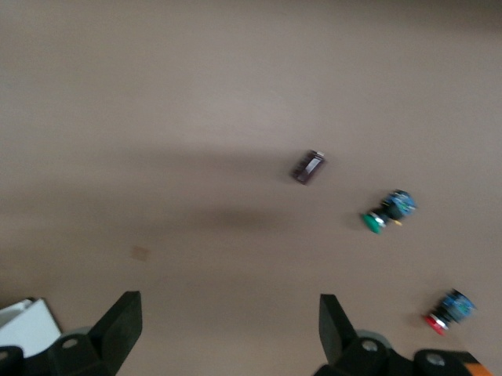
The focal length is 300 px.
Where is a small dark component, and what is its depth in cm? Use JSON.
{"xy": [309, 167], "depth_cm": 47.2}
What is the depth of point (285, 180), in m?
0.498
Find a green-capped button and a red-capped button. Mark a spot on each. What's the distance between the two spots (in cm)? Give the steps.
Green-capped button: at (386, 213), depth ≈ 48.8 cm
Red-capped button: at (447, 312), depth ≈ 52.4 cm
Offset in the image plane ≈ 21.5 cm
Depth offset = 52.4 - 48.8 = 3.6 cm
Straight-line distance = √(offset in the image plane² + depth offset²) = √(21.5² + 3.6²) = 21.8 cm
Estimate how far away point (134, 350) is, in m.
0.557
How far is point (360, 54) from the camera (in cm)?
46.2
